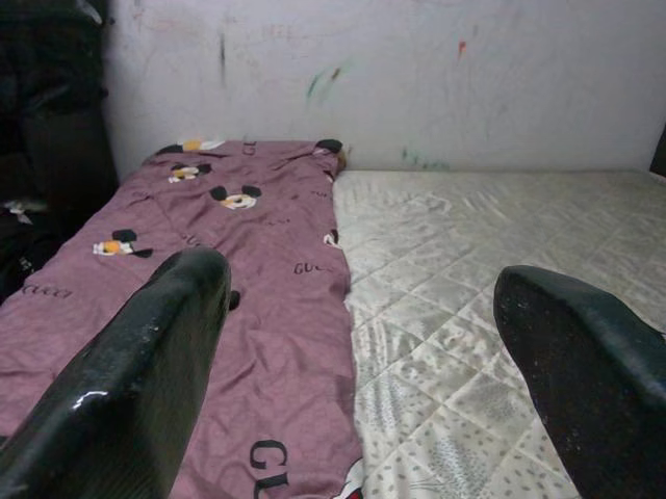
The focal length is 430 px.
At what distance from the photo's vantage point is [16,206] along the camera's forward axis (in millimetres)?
1053

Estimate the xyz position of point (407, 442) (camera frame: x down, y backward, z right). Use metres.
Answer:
(0.227, -0.504, 0.084)

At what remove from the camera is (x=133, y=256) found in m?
0.84

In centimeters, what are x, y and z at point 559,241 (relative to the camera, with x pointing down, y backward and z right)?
(-2.2, -96.7, 50.9)

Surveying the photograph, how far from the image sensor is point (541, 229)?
1.03 metres

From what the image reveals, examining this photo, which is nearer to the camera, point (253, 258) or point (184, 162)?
point (253, 258)

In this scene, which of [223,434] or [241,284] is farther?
[241,284]

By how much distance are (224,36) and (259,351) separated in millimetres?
1005

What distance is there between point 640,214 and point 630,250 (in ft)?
0.82

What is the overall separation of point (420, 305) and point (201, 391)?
68.4 cm

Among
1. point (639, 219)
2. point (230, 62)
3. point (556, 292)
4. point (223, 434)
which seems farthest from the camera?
point (230, 62)

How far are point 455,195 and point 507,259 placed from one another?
14.22 inches

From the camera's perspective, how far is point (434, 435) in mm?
513

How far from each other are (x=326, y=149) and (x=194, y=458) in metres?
1.01

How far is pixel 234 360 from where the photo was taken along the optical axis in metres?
0.58

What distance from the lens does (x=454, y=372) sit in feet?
1.98

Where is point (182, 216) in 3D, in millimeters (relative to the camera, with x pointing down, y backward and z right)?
(-80, -977, -355)

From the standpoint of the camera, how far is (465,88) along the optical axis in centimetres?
130.6

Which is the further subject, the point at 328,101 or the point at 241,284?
the point at 328,101

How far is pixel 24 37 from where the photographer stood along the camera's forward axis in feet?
2.94

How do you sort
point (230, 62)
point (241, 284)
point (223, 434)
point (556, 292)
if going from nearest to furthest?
point (556, 292), point (223, 434), point (241, 284), point (230, 62)

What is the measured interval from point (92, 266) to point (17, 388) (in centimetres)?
30.1

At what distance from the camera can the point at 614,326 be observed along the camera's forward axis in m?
0.07
